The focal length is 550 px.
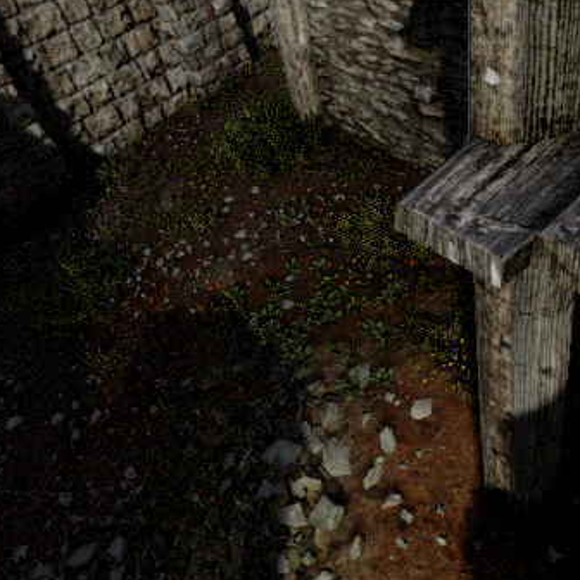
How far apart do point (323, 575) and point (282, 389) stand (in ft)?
4.84

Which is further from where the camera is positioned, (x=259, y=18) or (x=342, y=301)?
(x=259, y=18)

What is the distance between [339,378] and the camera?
4.72 metres

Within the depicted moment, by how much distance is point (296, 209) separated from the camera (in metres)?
6.65

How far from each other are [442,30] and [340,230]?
229 cm

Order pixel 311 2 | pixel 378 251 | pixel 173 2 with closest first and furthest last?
1. pixel 378 251
2. pixel 311 2
3. pixel 173 2

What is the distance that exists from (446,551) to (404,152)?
14.4ft

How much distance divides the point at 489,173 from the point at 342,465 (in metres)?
2.97

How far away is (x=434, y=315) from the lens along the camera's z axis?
4930 mm

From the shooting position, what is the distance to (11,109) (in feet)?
26.3

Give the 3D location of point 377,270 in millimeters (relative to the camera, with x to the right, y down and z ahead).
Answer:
(857, -220, 5502)

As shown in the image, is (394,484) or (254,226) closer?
(394,484)

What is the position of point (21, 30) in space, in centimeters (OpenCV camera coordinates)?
(-417, -402, 800)

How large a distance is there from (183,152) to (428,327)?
5.70 meters

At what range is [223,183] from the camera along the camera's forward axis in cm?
775

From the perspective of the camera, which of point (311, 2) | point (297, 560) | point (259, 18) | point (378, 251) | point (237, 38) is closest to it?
point (297, 560)

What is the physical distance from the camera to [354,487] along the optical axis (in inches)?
163

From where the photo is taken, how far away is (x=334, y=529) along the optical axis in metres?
3.96

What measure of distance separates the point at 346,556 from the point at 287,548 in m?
0.41

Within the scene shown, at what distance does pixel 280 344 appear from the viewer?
208 inches

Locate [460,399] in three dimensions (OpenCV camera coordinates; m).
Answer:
(1.27, 0.79, 4.32)

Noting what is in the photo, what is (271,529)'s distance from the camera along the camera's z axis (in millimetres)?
4091

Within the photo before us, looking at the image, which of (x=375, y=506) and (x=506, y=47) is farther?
(x=375, y=506)
